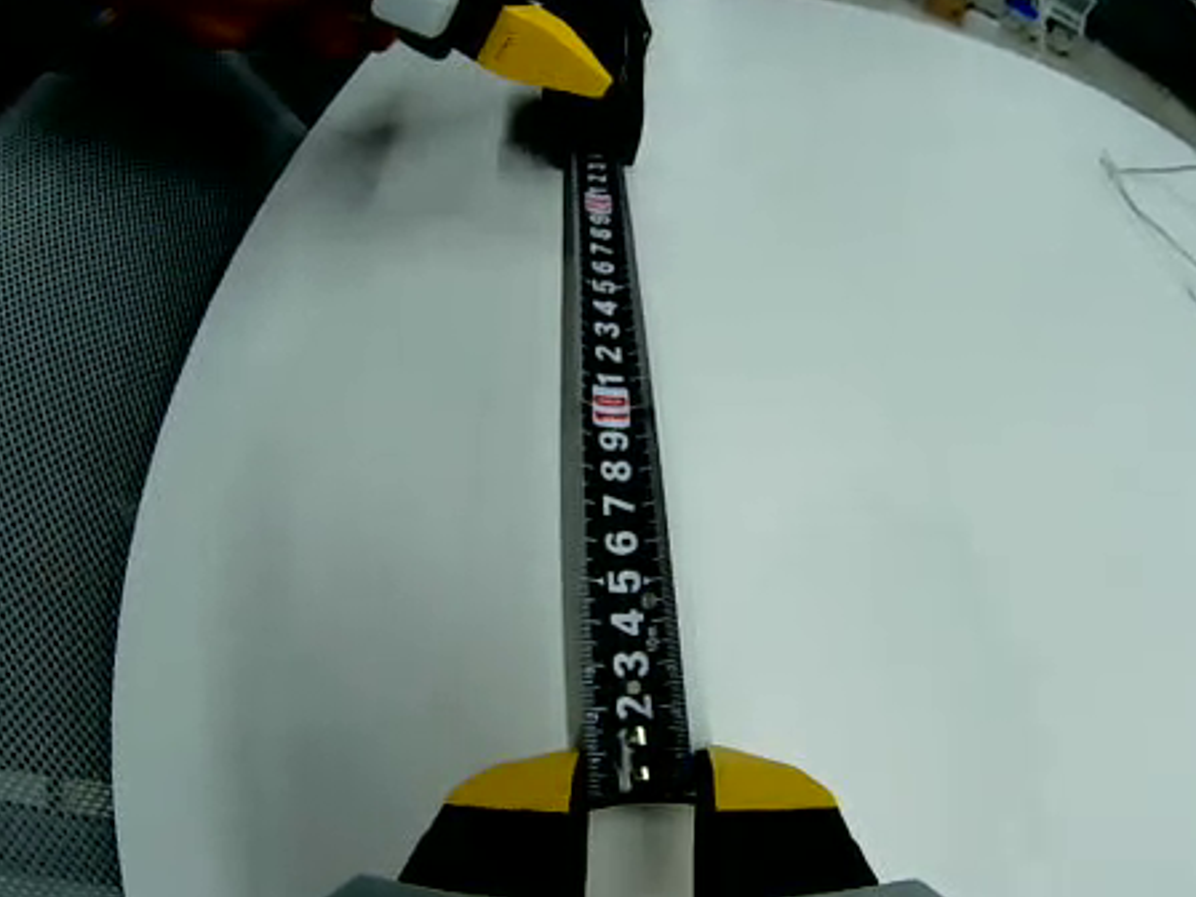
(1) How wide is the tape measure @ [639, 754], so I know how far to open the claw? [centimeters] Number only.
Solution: 2.1
